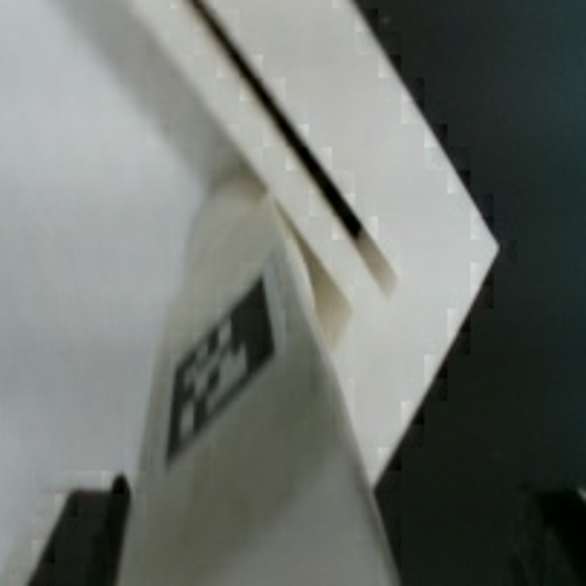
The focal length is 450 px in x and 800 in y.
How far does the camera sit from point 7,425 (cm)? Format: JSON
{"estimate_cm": 14.0}
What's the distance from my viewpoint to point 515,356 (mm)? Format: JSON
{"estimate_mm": 165}
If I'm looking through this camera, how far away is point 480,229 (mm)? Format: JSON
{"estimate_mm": 121}
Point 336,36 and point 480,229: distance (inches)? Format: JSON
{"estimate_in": 1.9}
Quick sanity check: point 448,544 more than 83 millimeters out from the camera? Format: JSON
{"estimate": true}
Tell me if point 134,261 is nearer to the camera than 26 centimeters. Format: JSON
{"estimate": true}
